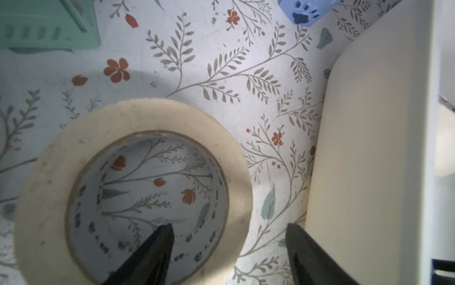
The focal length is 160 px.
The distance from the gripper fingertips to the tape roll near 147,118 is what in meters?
0.076
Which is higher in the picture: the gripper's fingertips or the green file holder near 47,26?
the green file holder near 47,26
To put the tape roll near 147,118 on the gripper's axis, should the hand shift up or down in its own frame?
up
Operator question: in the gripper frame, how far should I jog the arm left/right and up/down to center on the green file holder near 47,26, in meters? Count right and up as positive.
(-0.095, 0.101)
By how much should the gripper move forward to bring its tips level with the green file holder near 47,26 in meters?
0.038
